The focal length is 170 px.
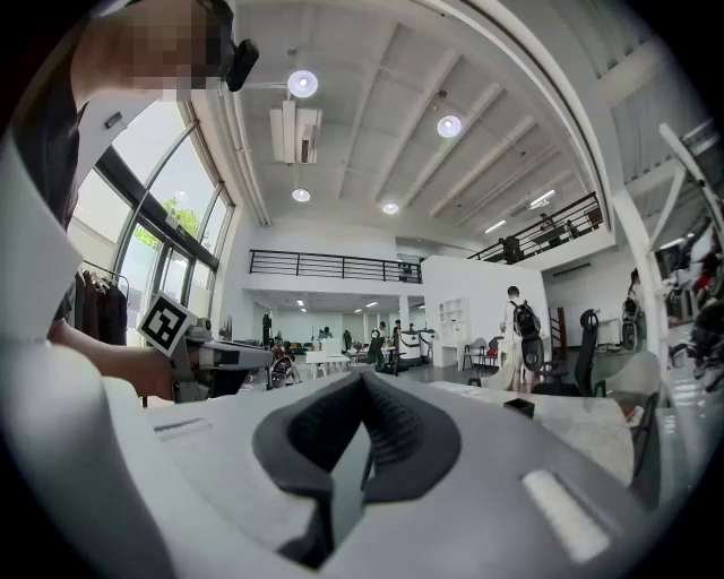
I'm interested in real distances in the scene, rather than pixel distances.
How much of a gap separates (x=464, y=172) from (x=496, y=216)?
332.9cm

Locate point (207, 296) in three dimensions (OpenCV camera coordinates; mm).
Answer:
(-3677, 220, 3185)

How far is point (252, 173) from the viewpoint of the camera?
325.5cm

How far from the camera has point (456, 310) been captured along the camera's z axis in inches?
181.86

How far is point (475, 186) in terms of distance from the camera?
5488 mm

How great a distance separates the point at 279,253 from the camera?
5.411m

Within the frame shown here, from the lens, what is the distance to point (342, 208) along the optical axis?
6.480m

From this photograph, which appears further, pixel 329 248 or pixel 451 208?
pixel 451 208

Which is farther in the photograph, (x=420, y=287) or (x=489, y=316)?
(x=420, y=287)

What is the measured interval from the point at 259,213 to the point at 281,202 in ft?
4.450

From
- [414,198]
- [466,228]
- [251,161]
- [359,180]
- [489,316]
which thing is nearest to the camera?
[251,161]

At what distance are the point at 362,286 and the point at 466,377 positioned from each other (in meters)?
4.050

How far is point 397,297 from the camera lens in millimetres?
6384

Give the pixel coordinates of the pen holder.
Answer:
(518, 406)

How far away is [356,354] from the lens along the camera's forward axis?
3.951m

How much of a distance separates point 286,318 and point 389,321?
4.568 m

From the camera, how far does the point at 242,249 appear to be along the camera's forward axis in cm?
442.0

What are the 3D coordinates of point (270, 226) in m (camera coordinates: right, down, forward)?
(-3.351, -2.204, 5.532)
